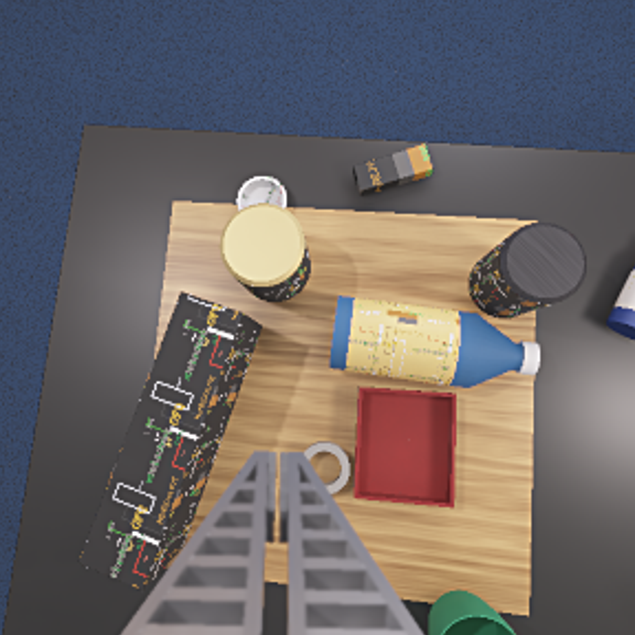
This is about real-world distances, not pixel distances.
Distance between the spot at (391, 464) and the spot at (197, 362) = 22.2 cm
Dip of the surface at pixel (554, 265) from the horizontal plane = 0°
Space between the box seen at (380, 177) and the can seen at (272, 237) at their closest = 7.9 cm
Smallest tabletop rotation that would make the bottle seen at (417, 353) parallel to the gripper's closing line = 7°
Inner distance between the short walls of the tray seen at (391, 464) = 9.6 cm
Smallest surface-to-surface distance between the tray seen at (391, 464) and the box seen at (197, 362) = 11.1 cm
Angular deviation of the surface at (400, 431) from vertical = 90°
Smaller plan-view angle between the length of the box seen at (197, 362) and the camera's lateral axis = 71°
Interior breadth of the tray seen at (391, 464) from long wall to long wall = 8.4 cm
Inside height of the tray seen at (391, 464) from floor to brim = 1.9 cm
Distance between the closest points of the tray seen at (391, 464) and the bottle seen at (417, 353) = 0.8 cm
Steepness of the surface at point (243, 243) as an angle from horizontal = 0°
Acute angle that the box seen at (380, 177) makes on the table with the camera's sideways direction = 16°
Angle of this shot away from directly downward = 6°
